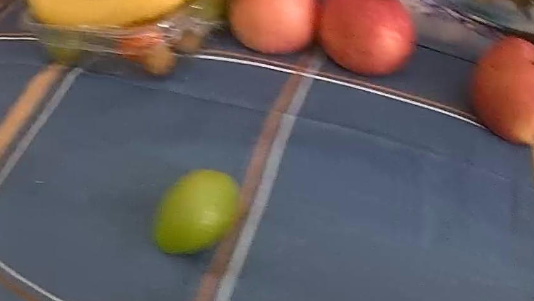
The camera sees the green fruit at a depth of 0.192 meters.
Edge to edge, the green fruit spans 0.039 meters.
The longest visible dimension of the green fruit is 0.054 meters.
